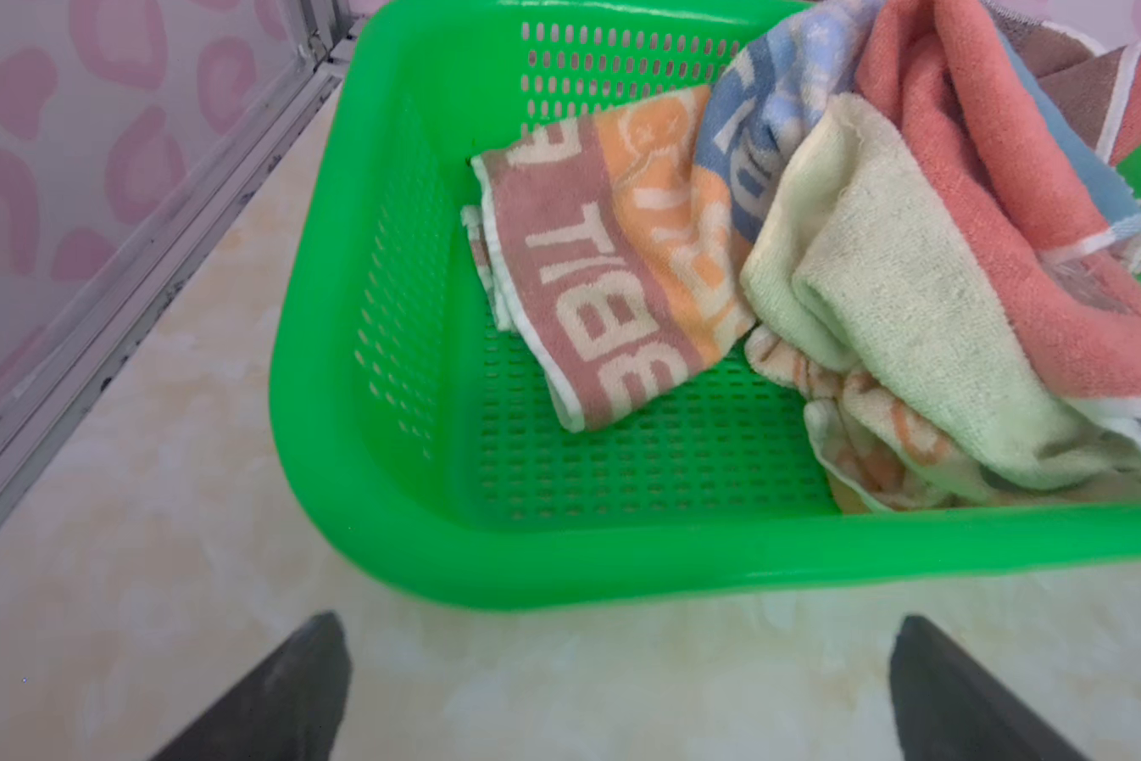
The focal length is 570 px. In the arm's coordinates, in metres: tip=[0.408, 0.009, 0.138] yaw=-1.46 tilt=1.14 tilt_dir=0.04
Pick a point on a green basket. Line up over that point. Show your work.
Green basket: pixel (489, 509)
Going straight down, the gripper lands at: (551, 731)
Error right in the image ≈ -0.030 m
Error up in the image ≈ 0.069 m
Image right, in the arm's axes = (cos(yaw), sin(yaw)) = (cos(-1.46), sin(-1.46)) = (0.111, -0.994)
Image up, in the arm's axes = (-sin(yaw), cos(yaw)) = (0.994, 0.111)
Move = error right × image right + error up × image up = -0.030 × (0.111, -0.994) + 0.069 × (0.994, 0.111) = (0.065, 0.037) m
Target = tip + move = (0.408, 0.009) + (0.065, 0.037) = (0.473, 0.046) m
Length of the move = √(0.065² + 0.037²) = 0.075 m
Lined up to begin with (within 0.02 m)? 0.075 ≥ 0.02, so no
